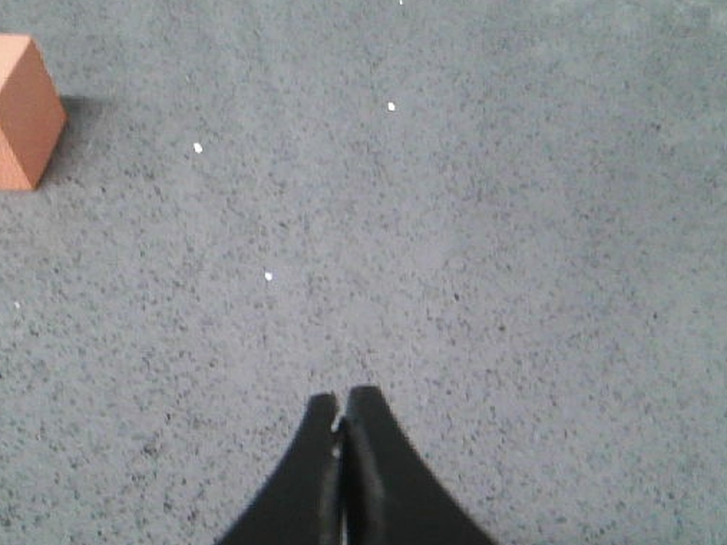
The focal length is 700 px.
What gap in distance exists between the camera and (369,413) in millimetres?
104

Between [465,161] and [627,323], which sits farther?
[465,161]

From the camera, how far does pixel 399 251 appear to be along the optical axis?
1.206ft

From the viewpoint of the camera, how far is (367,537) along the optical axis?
3.23 inches

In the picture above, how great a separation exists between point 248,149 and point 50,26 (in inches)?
7.47

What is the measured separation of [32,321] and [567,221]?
277mm

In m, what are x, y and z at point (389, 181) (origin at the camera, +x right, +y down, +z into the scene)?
(0.015, -0.051, 0.397)

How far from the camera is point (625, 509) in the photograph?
293mm

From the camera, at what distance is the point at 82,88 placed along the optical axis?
1.446 feet

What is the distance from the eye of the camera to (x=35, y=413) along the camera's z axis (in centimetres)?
31.3

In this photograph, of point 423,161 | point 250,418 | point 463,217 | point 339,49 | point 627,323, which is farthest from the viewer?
point 339,49

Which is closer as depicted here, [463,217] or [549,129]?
[463,217]

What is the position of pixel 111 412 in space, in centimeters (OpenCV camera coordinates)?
(-11.2, 6.2, 31.4)

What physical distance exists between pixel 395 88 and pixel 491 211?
0.373ft

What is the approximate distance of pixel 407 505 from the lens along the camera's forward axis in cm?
8.0

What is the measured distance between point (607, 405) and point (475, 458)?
0.07 m

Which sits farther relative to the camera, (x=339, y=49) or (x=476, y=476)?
(x=339, y=49)

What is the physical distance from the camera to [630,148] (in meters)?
0.41

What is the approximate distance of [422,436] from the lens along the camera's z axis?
310mm

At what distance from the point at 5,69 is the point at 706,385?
1.224ft

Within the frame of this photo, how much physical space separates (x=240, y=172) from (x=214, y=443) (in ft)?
0.53

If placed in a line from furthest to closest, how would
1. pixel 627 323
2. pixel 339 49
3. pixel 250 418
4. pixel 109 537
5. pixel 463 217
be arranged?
pixel 339 49
pixel 463 217
pixel 627 323
pixel 250 418
pixel 109 537

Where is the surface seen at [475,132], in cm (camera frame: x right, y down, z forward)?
(6.7, -8.3, 42.1)
